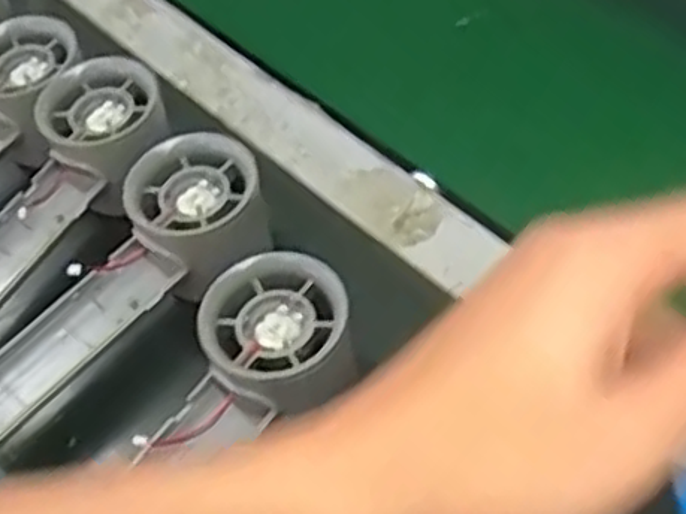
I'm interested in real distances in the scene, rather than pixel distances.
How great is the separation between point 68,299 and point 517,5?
0.588 meters

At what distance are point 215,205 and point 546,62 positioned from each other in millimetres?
566

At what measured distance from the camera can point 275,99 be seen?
19.96 inches

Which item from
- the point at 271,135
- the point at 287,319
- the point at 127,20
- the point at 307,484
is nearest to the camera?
the point at 307,484

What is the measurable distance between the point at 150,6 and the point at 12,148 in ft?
0.485

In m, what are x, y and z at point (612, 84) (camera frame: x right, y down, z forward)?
(0.265, -0.170, 0.904)

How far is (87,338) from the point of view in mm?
402

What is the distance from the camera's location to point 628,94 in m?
0.912

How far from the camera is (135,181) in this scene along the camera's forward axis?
0.408 metres

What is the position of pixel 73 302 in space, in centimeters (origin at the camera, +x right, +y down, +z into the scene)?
(-11.5, 2.0, 39.9)

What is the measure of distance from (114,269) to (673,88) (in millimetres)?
681

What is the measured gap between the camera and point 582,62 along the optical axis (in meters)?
0.890

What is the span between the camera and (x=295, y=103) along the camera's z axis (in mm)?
506

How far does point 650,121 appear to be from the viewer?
928 mm

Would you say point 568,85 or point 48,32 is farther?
point 568,85

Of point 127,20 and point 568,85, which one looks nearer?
point 127,20

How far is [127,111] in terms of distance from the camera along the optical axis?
444 millimetres

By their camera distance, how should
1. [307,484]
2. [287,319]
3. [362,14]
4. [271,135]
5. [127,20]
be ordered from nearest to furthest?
[307,484] < [287,319] < [271,135] < [127,20] < [362,14]

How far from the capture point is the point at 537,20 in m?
0.860

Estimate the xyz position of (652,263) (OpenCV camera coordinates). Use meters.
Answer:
(0.074, 0.002, 0.220)

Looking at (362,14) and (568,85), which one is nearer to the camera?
(362,14)

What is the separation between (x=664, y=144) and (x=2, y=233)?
70.8 cm

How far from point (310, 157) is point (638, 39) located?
0.526 metres
